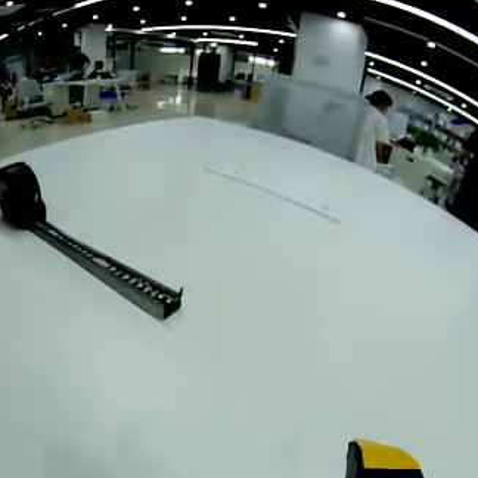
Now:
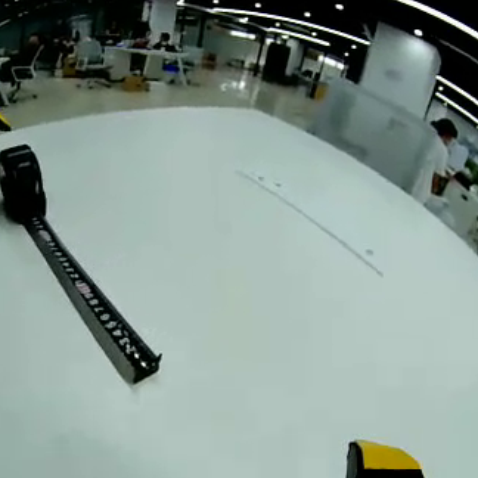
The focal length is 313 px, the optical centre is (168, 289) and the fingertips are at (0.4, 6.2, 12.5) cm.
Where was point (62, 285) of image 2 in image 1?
[80, 265]
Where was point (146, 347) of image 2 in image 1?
[167, 288]
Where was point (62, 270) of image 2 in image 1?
[78, 255]
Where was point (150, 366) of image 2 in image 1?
[174, 302]
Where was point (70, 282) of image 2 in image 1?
[87, 260]
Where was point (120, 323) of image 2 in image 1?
[140, 278]
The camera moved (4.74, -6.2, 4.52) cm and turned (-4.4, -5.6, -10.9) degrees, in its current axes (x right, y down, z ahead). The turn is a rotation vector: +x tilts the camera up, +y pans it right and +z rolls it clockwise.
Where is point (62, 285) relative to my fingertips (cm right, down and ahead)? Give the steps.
Same point in image 1: (80, 265)
Lens distortion: small
Without the rotation = (80, 265) rotated by (4.4, 5.6, 10.9) degrees = (120, 228)
Parallax in x = 120 - 62 = 58 px
Pixels from centre = 120 - 168 = -48 px
Depth = (focal length * move right - pixels from centre * move ahead) / parallax = (313 * 4.74 - (-48) * 4.52) / 58 = (1483.62 - (-216.96)) / 58 = 1700.58 / 58 = 29.3 cm
Right of the camera: about -10.3 cm
Down from the camera: about -0.3 cm
Offset = (right, down, depth) - fingertips = (-10.3, -0.3, 29.3) - (0.4, 6.2, 12.5) = (-10.7, -6.5, 16.8) cm
Would the fingertips close on that exact spot? no
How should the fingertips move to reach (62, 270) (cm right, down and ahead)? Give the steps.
Same point in image 1: (78, 255)
Lens distortion: small
Without the rotation = (78, 255) rotated by (4.4, 5.6, 10.9) degrees = (119, 218)
Parallax in x = 119 - 62 = 57 px
Pixels from centre = 119 - 168 = -49 px
Depth = (focal length * move right - pixels from centre * move ahead) / parallax = (313 * 4.74 - (-49) * 4.52) / 57 = (1483.62 - (-221.48)) / 57 = 1705.1 / 57 = 29.9 cm
Right of the camera: about -10.4 cm
Down from the camera: about -1.8 cm
Offset = (right, down, depth) - fingertips = (-10.4, -1.8, 29.9) - (0.4, 6.2, 12.5) = (-10.8, -8.0, 17.4) cm
Would the fingertips close on that exact spot? no
